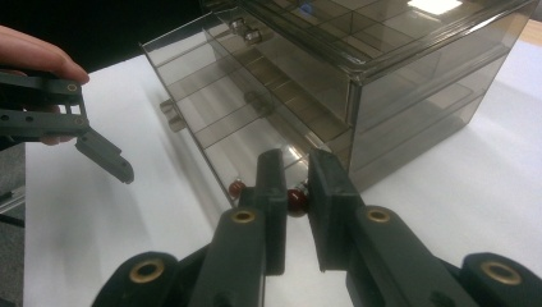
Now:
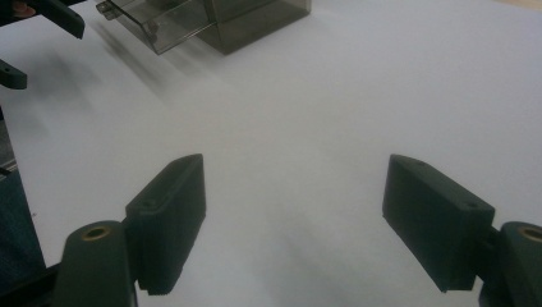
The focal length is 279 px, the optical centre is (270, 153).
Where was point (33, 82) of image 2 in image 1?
[71, 205]
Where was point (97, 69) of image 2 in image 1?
[153, 195]
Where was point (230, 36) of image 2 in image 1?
[358, 182]
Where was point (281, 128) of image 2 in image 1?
out of view
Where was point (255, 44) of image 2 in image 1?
[387, 183]
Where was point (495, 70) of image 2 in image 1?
out of view
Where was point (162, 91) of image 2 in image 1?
hidden
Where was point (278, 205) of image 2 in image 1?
out of view
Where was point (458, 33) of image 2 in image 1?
out of view
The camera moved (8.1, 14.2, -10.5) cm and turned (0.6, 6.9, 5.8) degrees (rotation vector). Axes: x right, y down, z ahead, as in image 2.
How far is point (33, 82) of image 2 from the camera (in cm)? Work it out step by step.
Same point in image 1: (71, 205)
Lens distortion: small
With the camera's turn undone = (71, 205) rotated by (-0.6, -6.9, -5.8) degrees = (22, 237)
Shift in y = 237 − 82 = 155 px
Pixels from centre = 237 − 153 = 84 px
Depth = (focal length × move down − pixels from centre × move ahead) ÷ shift = (279 × 14.2 − 84 × (-10.5)) ÷ 155 = (3961.8 − (-882)) ÷ 155 = 4843.8 ÷ 155 = 31.3 cm
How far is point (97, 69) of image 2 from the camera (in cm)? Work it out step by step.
Same point in image 1: (153, 195)
Lens distortion: small
With the camera's turn undone = (153, 195) rotated by (-0.6, -6.9, -5.8) degrees = (116, 215)
Shift in y = 215 − 69 = 146 px
Pixels from centre = 215 − 153 = 62 px
Depth = (focal length × move down − pixels from centre × move ahead) ÷ shift = (279 × 14.2 − 62 × (-10.5)) ÷ 146 = (3961.8 − (-651)) ÷ 146 = 4612.8 ÷ 146 = 31.6 cm
